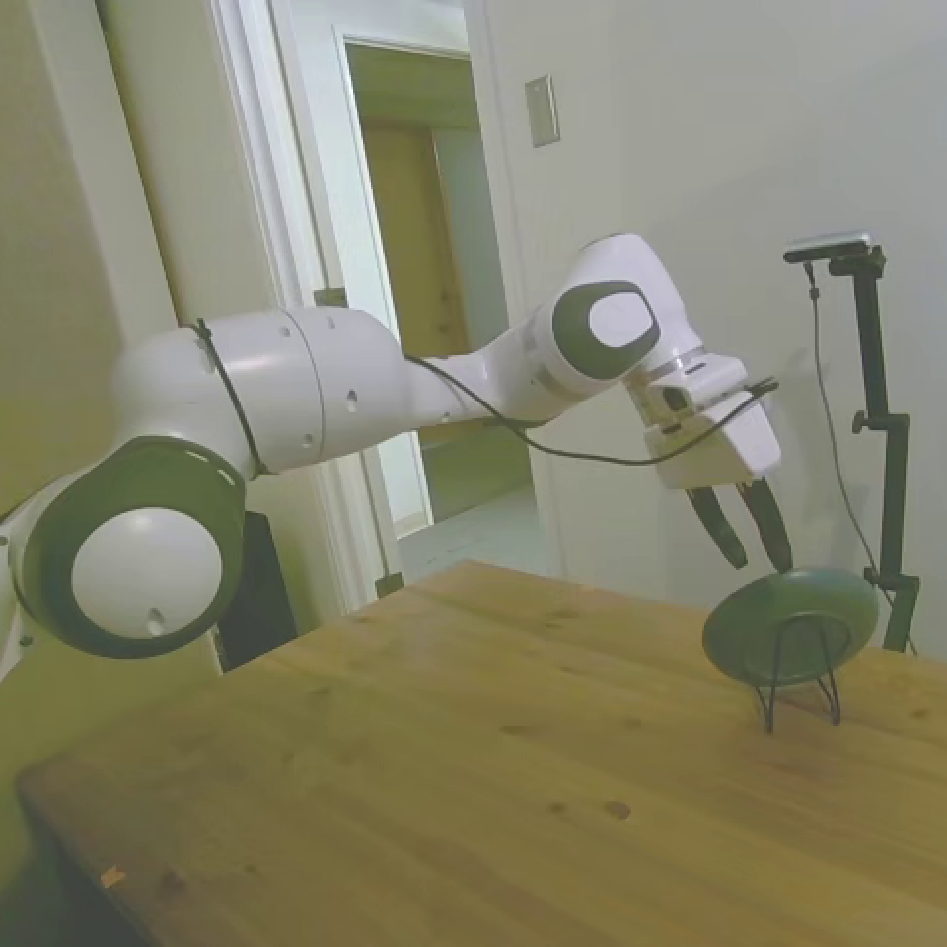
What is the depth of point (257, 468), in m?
0.51
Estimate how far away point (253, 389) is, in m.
0.48
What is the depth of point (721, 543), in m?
0.81
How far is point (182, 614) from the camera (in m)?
0.41
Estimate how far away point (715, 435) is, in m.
0.69
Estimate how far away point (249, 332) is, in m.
0.49
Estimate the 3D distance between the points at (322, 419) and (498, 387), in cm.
23.5
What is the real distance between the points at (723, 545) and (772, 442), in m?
0.17
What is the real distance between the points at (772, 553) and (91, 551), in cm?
53.6
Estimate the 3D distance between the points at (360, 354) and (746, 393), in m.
0.33
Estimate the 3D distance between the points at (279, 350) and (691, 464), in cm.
41.0
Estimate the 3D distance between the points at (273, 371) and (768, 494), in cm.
43.6
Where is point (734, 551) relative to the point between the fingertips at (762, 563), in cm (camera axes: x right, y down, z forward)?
-2.0, -0.8, 3.7
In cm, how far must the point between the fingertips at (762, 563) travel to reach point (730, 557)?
4.3
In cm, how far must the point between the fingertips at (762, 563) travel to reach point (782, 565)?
4.8
